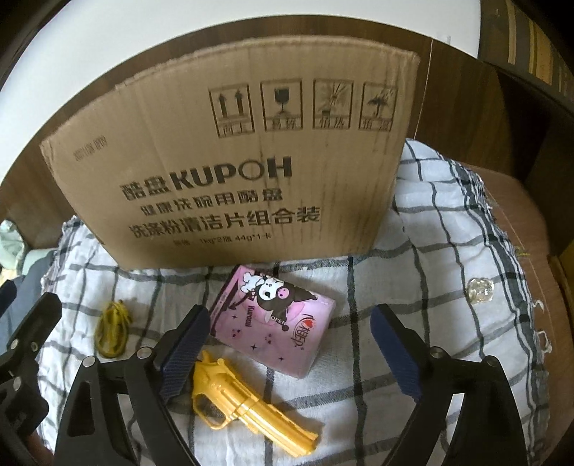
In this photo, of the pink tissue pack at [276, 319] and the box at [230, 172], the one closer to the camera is the box.
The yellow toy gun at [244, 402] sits 4.1 inches from the camera.
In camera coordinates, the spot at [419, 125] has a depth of 10.5 inches.
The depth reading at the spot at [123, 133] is 3.0 inches.
